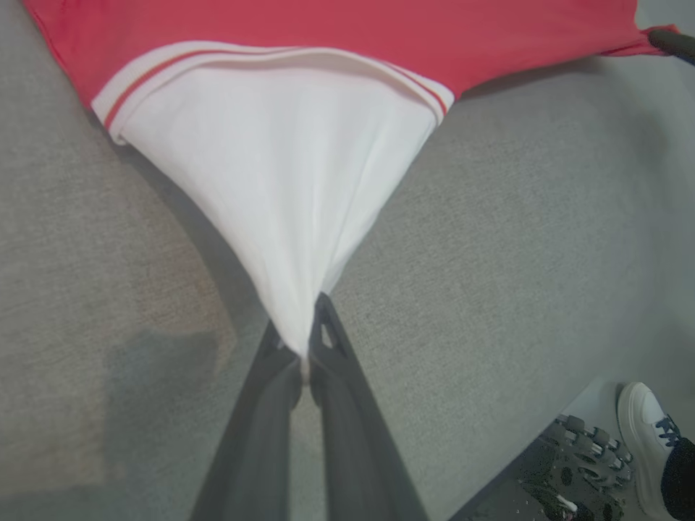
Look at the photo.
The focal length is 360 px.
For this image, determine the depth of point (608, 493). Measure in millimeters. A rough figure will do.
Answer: 494 mm
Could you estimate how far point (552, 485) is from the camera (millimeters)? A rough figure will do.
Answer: 458 mm
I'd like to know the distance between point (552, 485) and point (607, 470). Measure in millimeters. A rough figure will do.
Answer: 84 mm
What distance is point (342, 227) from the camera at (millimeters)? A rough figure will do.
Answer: 121 mm
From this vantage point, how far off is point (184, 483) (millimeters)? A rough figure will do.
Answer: 116 mm
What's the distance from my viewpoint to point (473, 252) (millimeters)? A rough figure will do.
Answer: 211 mm
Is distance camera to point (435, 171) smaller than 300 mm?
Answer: Yes
